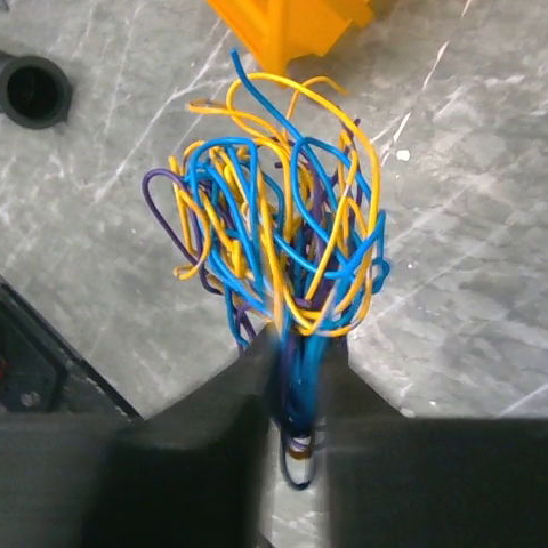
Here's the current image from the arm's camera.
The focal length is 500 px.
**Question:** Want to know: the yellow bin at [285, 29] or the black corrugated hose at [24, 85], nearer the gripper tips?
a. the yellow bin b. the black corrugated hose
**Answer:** a

